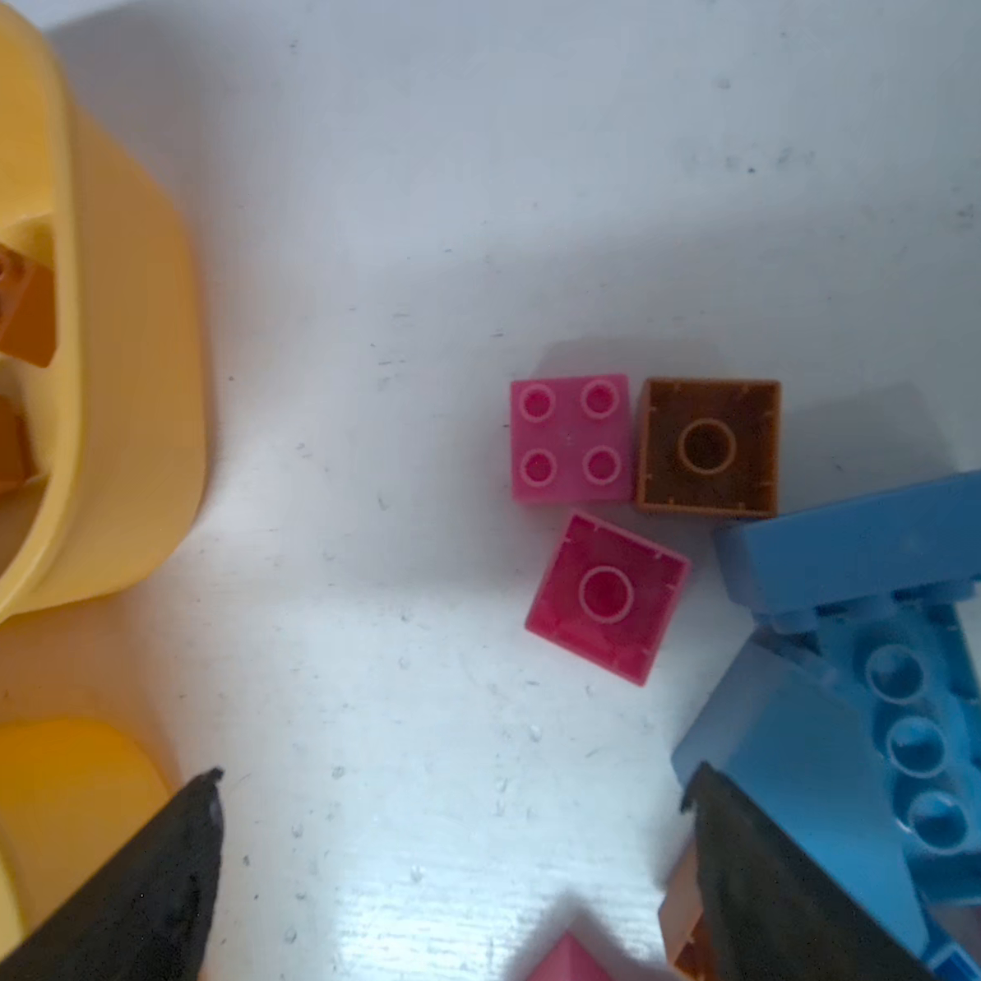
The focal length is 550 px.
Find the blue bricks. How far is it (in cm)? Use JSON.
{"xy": [903, 742], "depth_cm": 13.5}
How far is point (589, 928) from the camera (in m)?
0.153
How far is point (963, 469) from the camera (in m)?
0.145
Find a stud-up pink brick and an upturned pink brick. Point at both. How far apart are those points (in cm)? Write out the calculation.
Stud-up pink brick: at (569, 437), depth ≈ 14.9 cm
Upturned pink brick: at (607, 595), depth ≈ 14.2 cm
Difference across the image ≈ 3.9 cm
Depth difference = 14.9 - 14.2 = 0.7 cm
Total distance = √(difference across the image² + depth difference²) = √(3.9² + 0.7²) = 4.0 cm
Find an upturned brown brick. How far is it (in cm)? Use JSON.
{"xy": [707, 445], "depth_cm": 14.4}
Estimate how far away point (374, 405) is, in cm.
18.1
